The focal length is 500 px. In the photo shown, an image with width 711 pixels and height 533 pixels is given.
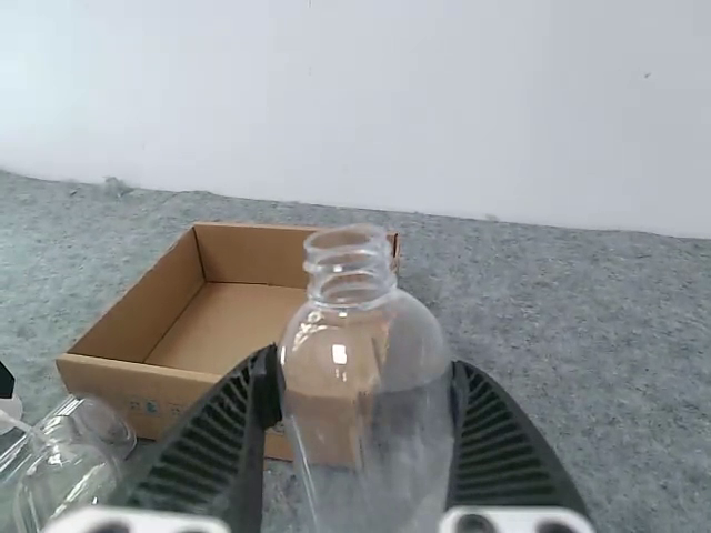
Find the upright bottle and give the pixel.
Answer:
(353, 322)

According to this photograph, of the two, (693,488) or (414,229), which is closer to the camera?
(693,488)

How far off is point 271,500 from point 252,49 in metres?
0.35

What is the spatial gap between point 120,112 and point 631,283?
0.48 metres

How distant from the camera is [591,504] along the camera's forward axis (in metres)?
0.22

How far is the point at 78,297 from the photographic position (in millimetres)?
384

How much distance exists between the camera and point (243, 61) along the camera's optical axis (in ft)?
1.41

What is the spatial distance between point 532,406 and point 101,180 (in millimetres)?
502

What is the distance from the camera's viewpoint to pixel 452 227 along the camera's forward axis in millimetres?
420

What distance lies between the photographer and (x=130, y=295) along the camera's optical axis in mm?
295

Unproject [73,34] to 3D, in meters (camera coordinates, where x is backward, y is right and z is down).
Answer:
(-0.462, -0.269, -0.215)

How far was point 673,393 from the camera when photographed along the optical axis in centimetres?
26.2

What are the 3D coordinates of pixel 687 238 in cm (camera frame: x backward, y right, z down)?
(-39.2, 25.1, -2.3)

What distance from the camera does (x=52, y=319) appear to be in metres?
0.36

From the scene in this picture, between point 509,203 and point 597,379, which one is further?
point 509,203

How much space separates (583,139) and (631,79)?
0.167 feet

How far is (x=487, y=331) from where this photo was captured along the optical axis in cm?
30.8

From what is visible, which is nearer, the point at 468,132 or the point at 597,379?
the point at 597,379
